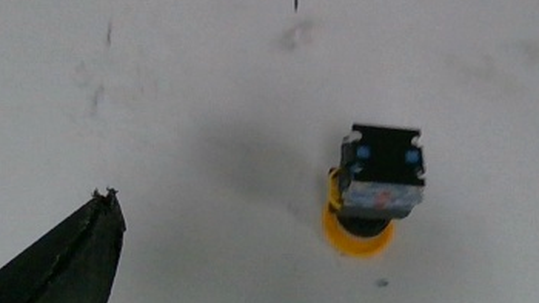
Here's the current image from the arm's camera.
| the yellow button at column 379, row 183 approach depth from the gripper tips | 5in |
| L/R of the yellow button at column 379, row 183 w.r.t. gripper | right |
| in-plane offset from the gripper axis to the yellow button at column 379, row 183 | right 1in / down 4in |
